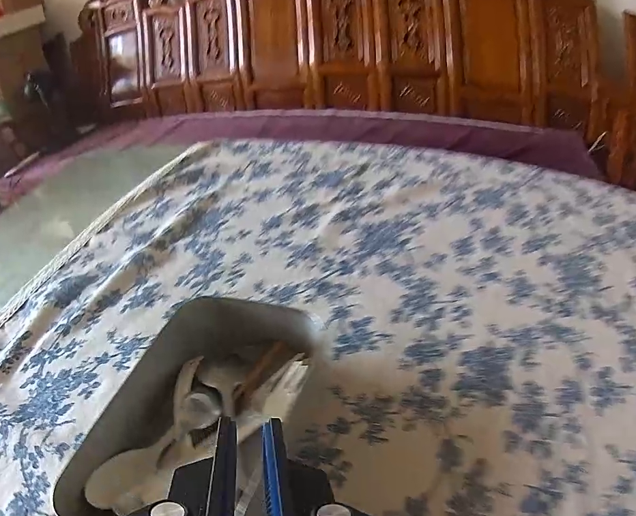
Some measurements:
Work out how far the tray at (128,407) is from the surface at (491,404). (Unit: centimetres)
about 27.3 cm
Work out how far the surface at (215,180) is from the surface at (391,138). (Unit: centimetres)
about 57.5 cm
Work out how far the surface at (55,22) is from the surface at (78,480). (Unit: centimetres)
about 222.5 cm
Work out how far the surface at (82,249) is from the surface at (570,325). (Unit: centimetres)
about 61.1 cm
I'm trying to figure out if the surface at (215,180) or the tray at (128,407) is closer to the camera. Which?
the tray at (128,407)
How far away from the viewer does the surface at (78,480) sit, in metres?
about 0.212 m
